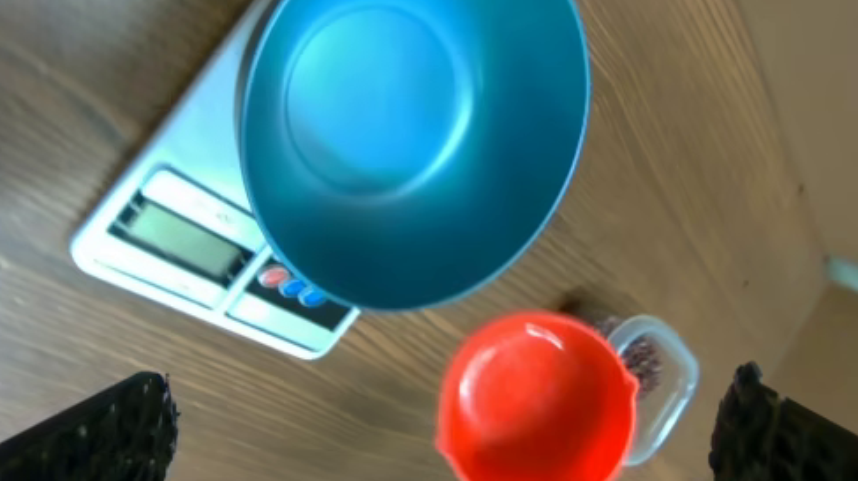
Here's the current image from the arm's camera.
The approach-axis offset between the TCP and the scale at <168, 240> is 164 millimetres.
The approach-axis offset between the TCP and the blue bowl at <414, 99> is 222 millimetres.
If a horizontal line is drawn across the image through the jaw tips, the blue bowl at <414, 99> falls above it.
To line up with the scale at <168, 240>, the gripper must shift left.
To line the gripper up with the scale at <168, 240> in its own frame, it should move 136 millimetres left and 62 millimetres down.
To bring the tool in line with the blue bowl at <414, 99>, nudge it left.
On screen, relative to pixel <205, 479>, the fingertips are higher.
